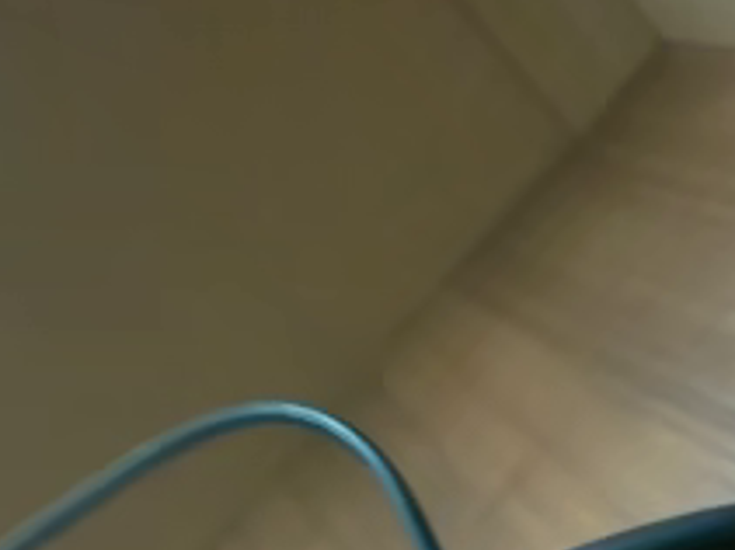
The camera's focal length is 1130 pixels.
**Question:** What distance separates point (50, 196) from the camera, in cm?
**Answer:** Around 86.9 cm.

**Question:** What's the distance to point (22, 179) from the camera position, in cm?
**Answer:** Around 86.1 cm.

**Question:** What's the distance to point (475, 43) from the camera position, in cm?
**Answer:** Around 92.0 cm.

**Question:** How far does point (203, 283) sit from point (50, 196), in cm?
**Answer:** Around 13.7 cm.

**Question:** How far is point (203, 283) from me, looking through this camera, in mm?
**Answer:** Around 915 mm.

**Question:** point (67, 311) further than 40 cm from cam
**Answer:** Yes.

